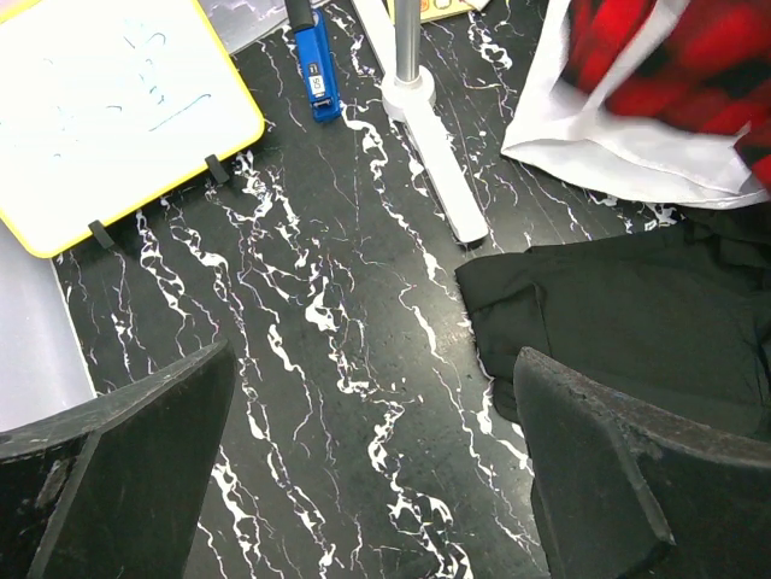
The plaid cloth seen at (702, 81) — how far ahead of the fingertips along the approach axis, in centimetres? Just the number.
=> 24.9
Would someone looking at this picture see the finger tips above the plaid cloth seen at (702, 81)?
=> no
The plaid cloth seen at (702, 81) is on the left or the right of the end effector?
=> right
